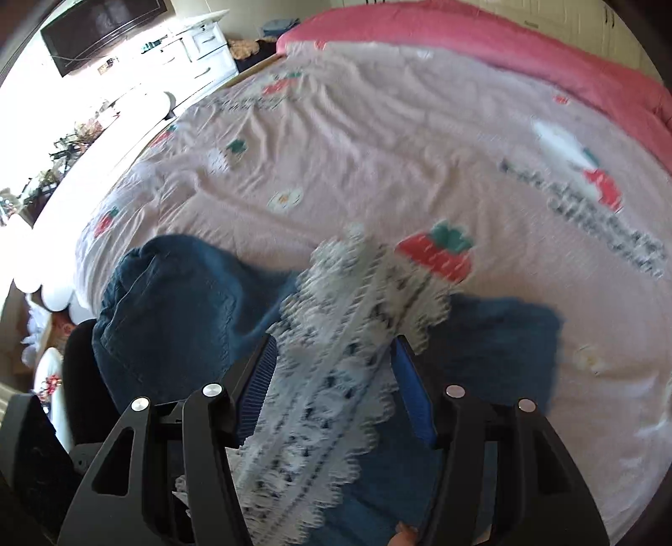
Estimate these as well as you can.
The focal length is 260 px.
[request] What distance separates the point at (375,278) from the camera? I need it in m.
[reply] 0.127 m.
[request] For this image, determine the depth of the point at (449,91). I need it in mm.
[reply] 289 mm.
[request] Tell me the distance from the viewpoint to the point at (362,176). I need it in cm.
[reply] 23.7 cm.
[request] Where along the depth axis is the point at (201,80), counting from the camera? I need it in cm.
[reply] 101.7 cm.
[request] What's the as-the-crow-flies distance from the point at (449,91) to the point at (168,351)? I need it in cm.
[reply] 47.3 cm.
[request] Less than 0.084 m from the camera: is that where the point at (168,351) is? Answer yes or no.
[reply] No.
